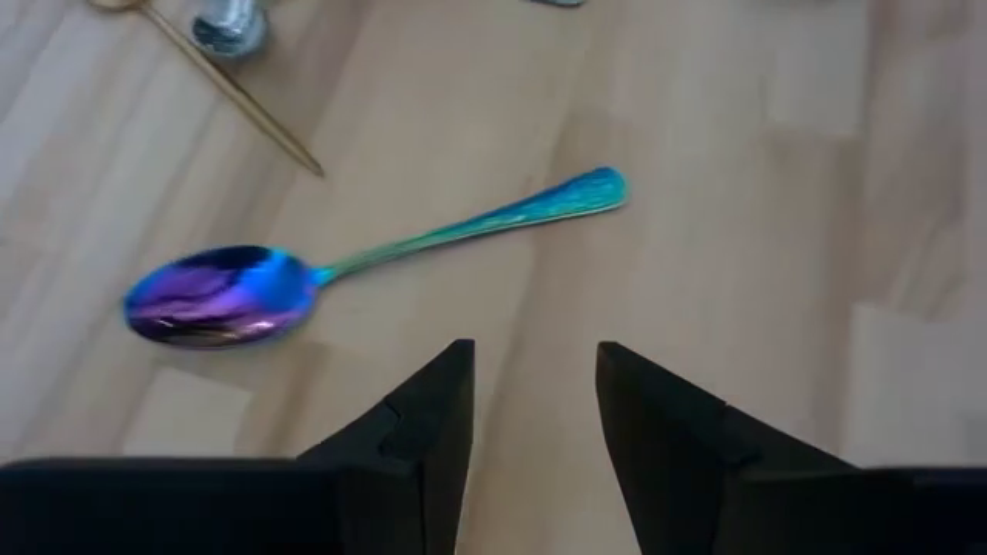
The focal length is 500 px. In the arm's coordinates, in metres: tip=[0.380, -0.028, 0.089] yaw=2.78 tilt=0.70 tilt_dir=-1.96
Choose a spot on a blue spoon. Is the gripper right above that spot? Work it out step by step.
Blue spoon: pixel (310, 281)
Where the gripper would land: (518, 412)
Error right in the picture ~ -0.083 m
Error up in the picture ~ 0.051 m
Picture right, in the arm's axes = (cos(yaw), sin(yaw)) = (cos(2.78), sin(2.78)) = (-0.935, 0.354)
Picture up, in the arm's axes = (-sin(yaw), cos(yaw)) = (-0.354, -0.935)
Move = error right * picture right + error up * picture up = -0.083 * (-0.935, 0.354) + 0.051 * (-0.354, -0.935) = (0.060, -0.077) m
Goal = tip + move = (0.380, -0.028) + (0.060, -0.077) = (0.440, -0.105) m
Distance to move = sqrt(0.060**2 + (-0.077)**2) = 0.098 m
Lined up (within 0.02 m)? 0.098 >= 0.02, so no
